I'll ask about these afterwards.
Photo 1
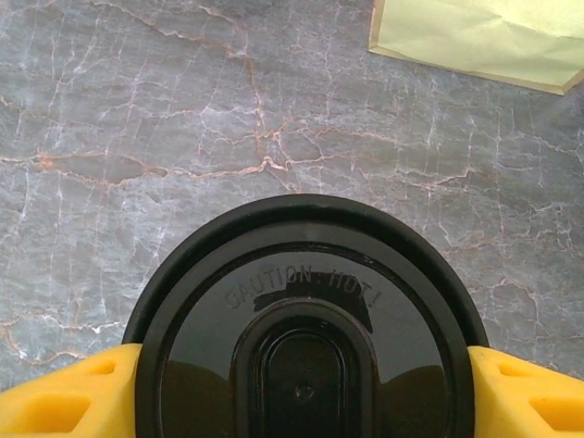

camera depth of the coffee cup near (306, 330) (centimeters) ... 8.7
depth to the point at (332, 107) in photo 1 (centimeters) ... 23.0
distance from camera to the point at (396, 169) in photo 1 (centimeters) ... 22.1
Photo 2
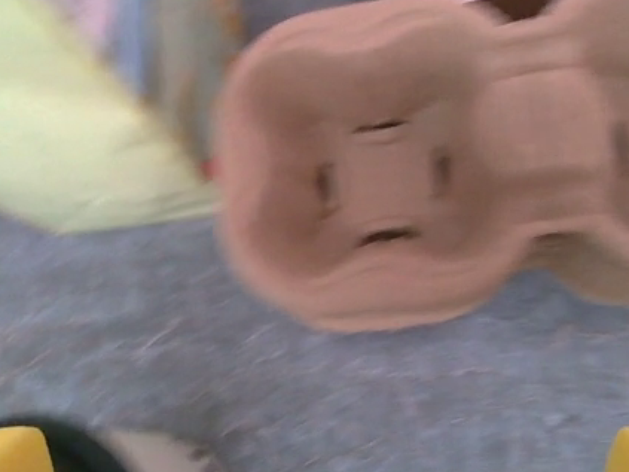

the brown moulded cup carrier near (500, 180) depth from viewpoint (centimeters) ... 17.7
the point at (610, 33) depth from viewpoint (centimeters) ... 18.5
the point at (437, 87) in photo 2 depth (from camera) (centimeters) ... 21.4
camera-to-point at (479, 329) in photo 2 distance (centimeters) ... 26.7
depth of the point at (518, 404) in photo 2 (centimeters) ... 25.6
